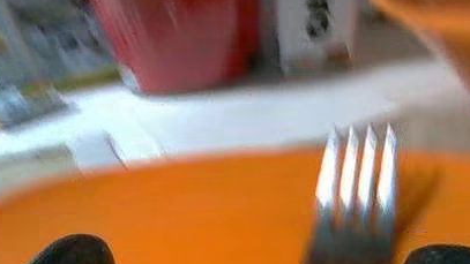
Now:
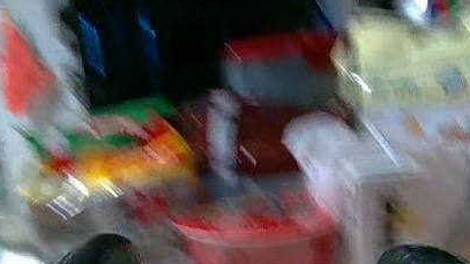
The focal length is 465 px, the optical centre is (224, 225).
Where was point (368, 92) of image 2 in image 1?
out of view
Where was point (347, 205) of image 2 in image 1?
out of view
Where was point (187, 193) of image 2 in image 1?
out of view
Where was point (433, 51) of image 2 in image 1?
out of view
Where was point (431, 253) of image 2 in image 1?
on the gripper
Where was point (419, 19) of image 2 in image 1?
out of view
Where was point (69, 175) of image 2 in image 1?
out of view
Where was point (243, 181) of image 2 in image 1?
out of view
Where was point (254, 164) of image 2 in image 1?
out of view
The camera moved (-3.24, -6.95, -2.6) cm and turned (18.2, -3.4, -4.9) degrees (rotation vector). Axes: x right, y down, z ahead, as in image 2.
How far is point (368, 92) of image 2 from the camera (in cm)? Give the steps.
In image 1: out of view, so can't triangulate
Estimated depth ≈ 40.3 cm
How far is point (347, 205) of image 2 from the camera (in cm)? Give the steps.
In image 1: out of view, so can't triangulate
Estimated depth ≈ 30.8 cm
